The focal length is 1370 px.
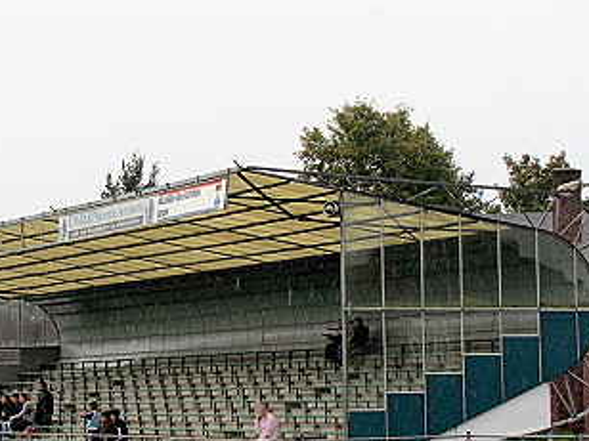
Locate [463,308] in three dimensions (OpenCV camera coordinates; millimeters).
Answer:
(3036, 1586, 24985)

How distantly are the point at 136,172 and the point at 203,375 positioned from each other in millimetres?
32149

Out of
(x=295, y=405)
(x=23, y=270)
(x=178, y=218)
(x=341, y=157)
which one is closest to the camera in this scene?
(x=178, y=218)

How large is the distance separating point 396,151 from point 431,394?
93.6 feet

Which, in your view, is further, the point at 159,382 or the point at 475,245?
the point at 159,382

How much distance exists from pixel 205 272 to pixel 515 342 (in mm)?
11855

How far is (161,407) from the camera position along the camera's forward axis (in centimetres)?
3315

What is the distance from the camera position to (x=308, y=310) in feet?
110

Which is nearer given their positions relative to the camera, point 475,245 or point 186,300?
point 475,245

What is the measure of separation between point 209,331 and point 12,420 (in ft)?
22.7

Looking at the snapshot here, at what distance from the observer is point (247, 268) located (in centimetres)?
3465

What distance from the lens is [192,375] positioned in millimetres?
34151

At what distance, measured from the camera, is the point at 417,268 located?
24.4 metres

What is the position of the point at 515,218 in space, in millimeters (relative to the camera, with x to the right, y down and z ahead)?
(6606, -51, 41827)

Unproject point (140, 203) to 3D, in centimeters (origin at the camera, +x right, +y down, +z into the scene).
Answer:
(-270, -30, 2405)

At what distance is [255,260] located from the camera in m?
33.0

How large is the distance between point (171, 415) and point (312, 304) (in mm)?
4459

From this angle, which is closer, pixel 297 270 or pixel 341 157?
pixel 297 270

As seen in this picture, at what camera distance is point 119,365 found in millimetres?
38267

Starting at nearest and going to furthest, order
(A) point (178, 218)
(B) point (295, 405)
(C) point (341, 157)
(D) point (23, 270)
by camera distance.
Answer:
(A) point (178, 218)
(B) point (295, 405)
(D) point (23, 270)
(C) point (341, 157)

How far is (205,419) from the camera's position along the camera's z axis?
99.8 ft

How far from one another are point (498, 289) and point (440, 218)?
6.33 feet

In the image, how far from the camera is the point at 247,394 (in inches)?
1219
